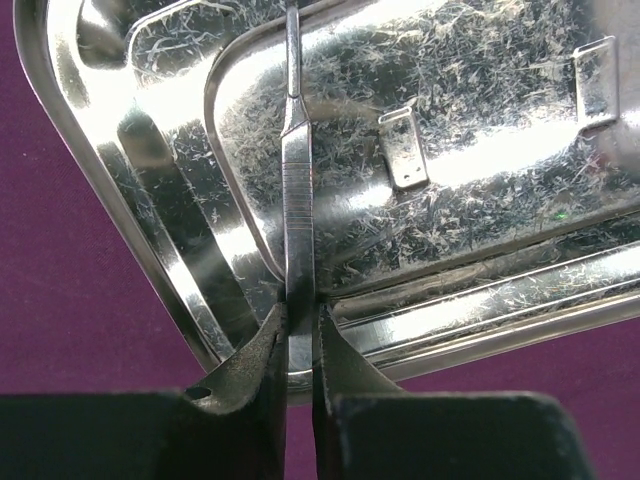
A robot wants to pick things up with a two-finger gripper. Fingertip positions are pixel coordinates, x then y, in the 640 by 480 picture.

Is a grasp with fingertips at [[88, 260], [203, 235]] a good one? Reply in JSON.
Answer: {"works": true}

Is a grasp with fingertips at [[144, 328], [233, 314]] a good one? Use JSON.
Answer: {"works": true}

